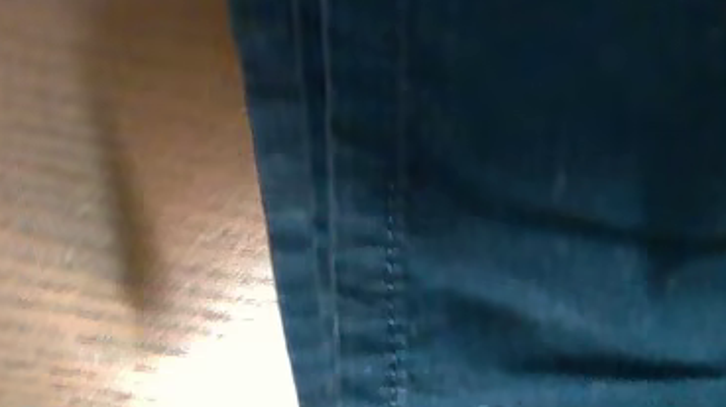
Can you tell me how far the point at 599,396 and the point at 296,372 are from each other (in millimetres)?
64

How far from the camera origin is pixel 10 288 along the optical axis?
0.398ft

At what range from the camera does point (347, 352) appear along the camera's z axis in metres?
0.126

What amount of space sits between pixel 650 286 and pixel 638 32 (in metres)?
0.050

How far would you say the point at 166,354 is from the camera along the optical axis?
0.411 ft

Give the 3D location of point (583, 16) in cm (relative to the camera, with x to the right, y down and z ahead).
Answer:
(3.9, -3.3, 11.3)

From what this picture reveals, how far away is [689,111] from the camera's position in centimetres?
11.8

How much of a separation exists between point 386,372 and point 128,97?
0.230 ft

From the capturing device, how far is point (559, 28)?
11.3 cm

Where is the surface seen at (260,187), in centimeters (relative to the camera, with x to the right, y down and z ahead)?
(-1.8, -0.3, 11.8)

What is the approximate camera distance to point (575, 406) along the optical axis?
131mm

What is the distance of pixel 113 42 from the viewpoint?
0.368ft

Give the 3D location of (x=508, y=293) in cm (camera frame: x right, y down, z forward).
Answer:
(2.9, 1.8, 12.5)

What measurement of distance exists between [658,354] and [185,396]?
0.098 metres

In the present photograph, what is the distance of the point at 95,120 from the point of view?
0.377 feet

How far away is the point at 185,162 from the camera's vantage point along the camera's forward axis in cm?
11.7

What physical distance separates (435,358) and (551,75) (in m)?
0.059

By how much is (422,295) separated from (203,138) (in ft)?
0.164
